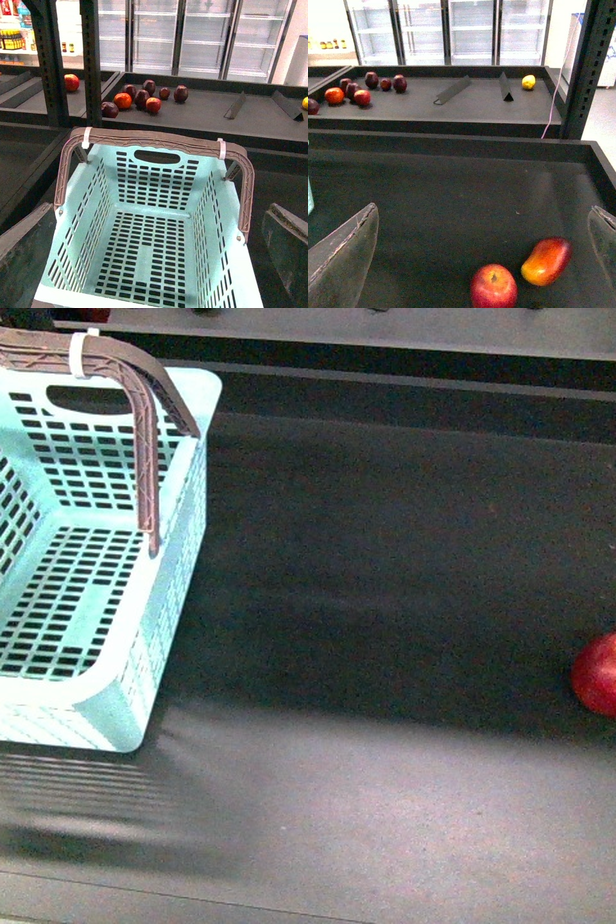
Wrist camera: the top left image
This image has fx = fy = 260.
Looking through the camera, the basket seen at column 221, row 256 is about 39.9 centimetres away.
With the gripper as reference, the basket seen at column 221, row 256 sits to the right.
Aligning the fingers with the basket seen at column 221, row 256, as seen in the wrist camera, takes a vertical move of 26.6 centimetres down.
